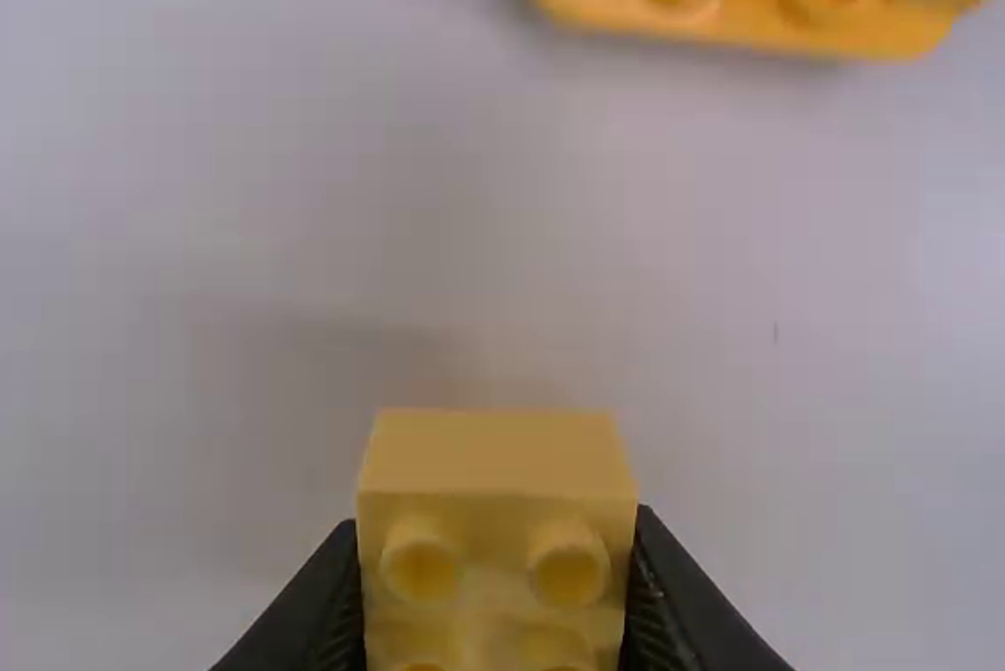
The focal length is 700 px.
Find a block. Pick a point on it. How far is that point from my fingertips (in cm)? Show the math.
Where the fingertips would meet: at (486, 552), depth ≈ 9.5 cm
Block: at (497, 515), depth ≈ 7.8 cm
Forward = object depth - fingertip depth = 7.8 - 9.5 = -1.7 cm
Right of the fingertips ≈ 0.1 cm
Down from the fingertips ≈ -1.0 cm
Distance = √(forward² + right² + down²) = √((-1.7)² + 0.1² + (-1.0)²) = 2.0 cm
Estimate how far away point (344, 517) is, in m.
0.123
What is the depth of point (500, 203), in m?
0.109
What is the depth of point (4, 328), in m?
0.113
